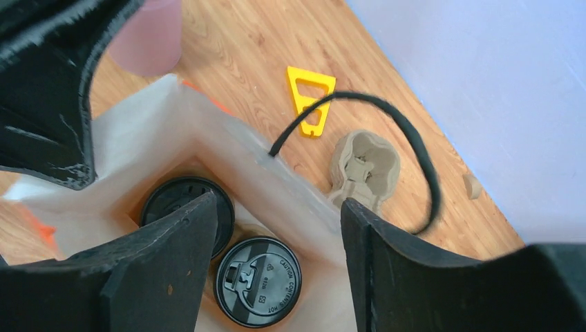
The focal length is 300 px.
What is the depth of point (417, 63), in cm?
60.4
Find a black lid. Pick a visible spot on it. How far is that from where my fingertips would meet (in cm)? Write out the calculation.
Where the fingertips would meet: pixel (278, 200), depth: about 14.9 cm
Black lid: pixel (257, 290), depth: about 29.0 cm
Forward = object depth - fingertip depth = 29.0 - 14.9 = 14.1 cm
Right of the fingertips: about -2.6 cm
Down from the fingertips: about 10.5 cm
Total distance = sqrt(forward^2 + right^2 + down^2) = sqrt(14.1^2 + (-2.6)^2 + 10.5^2) = 17.8 cm
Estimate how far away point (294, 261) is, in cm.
31.1
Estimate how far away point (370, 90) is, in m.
0.600
